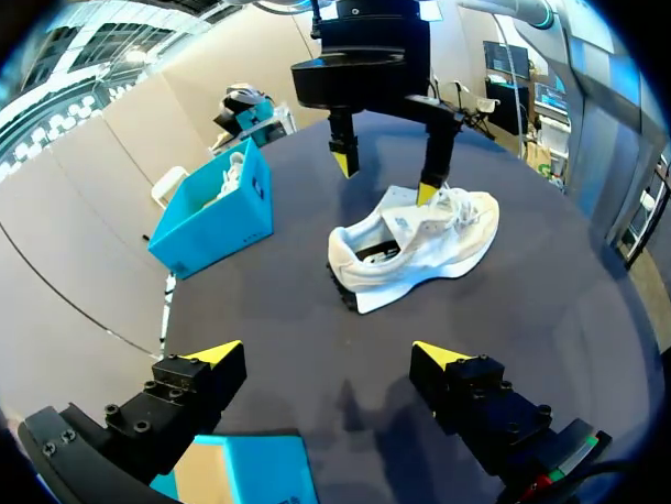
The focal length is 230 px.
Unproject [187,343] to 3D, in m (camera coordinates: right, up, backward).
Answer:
(-0.310, -0.192, -0.390)

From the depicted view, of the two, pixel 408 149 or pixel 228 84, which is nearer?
pixel 408 149

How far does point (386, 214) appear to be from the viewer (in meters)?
0.297

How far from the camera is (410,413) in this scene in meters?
0.219

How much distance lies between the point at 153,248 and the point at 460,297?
63.1 centimetres

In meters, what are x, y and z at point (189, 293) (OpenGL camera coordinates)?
(-0.358, -0.100, -0.486)

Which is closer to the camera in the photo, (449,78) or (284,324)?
(284,324)

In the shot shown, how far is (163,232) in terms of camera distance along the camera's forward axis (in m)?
0.506

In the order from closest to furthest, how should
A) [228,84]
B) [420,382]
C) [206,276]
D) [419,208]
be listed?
1. [420,382]
2. [419,208]
3. [206,276]
4. [228,84]

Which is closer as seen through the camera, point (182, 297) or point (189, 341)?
point (189, 341)

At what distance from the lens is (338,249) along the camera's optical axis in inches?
10.61

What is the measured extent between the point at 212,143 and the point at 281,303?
2588 millimetres

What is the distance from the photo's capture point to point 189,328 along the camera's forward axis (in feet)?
1.361

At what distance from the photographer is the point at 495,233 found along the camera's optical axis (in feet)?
1.077

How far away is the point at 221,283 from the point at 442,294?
437 mm

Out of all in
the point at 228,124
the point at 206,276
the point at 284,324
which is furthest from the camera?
the point at 228,124

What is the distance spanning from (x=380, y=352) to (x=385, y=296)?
0.077m

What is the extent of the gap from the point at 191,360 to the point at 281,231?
45.2 centimetres

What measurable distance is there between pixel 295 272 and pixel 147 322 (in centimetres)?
168.8

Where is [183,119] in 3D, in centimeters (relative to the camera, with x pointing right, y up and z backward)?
(-164.1, 146.5, -182.9)

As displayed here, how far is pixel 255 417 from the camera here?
26.4cm

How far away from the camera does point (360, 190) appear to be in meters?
0.509

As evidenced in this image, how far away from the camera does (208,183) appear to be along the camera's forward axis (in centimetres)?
72.2
